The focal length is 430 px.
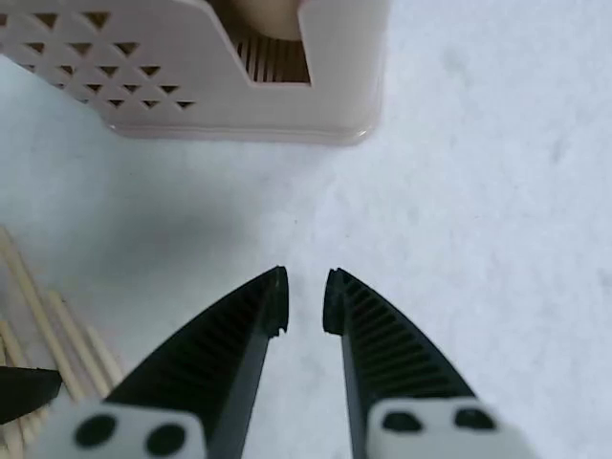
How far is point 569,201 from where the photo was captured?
198mm

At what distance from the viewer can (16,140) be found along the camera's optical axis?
0.230 m

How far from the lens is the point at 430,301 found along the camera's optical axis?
7.76 inches

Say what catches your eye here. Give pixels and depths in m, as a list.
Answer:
- basket [202,86]: 0.166 m

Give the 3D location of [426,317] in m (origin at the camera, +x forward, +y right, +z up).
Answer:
(0.197, 0.051, -0.040)

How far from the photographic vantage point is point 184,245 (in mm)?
212

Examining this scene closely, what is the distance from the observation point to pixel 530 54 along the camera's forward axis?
0.690ft

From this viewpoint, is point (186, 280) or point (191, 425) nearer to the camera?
point (191, 425)

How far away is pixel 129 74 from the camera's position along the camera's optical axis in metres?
0.158

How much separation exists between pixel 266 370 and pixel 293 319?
0.085 ft

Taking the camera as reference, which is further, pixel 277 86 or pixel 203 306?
pixel 203 306

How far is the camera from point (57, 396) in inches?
8.12

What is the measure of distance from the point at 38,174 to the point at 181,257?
90mm

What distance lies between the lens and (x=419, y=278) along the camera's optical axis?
19.9 cm

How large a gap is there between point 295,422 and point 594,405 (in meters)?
0.129

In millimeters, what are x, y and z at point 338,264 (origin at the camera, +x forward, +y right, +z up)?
(204, 11, -16)

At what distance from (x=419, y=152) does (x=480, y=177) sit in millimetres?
31

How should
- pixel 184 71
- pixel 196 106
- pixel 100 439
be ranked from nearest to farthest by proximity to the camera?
pixel 100 439, pixel 184 71, pixel 196 106
